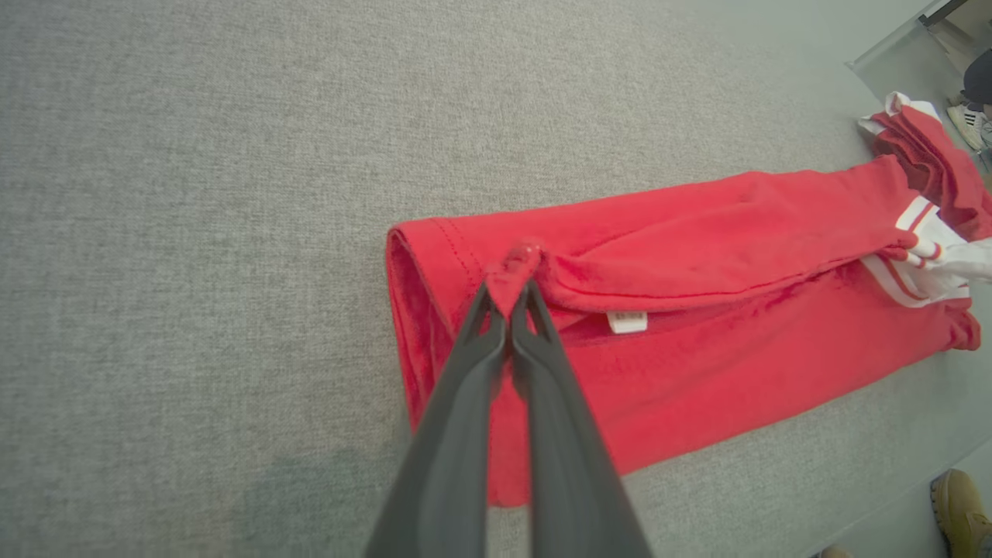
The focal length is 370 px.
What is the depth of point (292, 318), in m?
0.129
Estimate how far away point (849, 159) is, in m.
0.334
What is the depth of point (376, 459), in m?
0.126
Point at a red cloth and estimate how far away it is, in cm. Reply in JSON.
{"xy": [725, 254], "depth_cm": 18.7}
